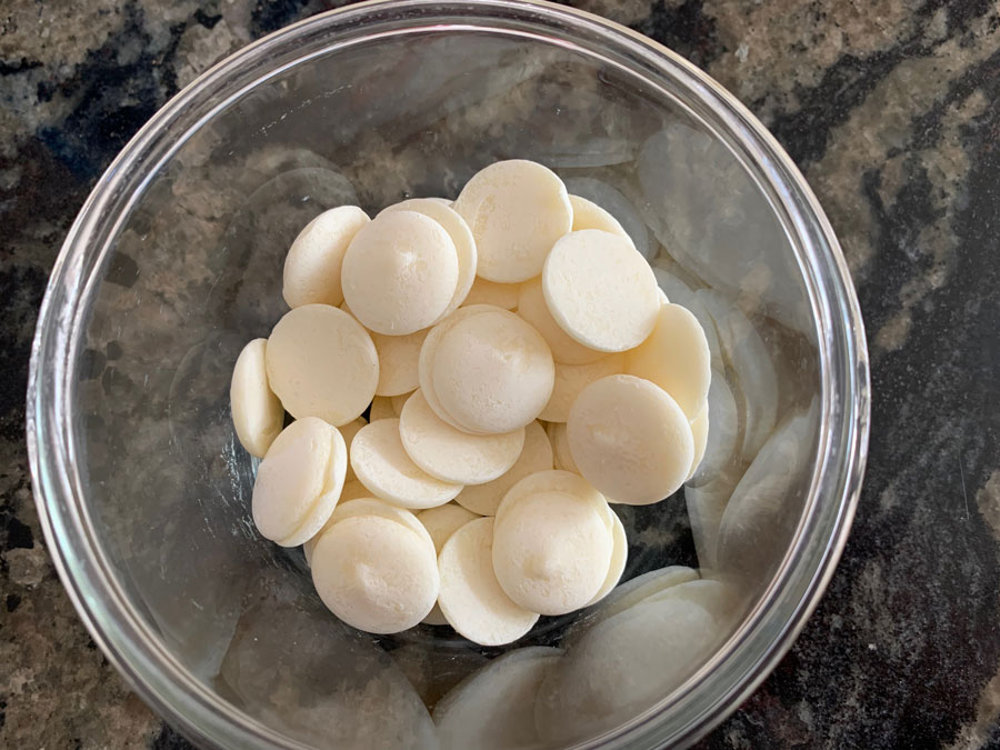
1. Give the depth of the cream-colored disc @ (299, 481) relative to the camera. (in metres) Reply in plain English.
That's 0.248 metres.
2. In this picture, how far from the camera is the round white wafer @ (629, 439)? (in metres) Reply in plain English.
Roughly 0.246 metres from the viewpoint.
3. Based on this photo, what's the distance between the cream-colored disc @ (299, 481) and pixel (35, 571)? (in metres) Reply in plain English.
Looks like 0.091 metres.
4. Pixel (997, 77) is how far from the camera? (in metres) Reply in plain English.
Maybe 0.305 metres.
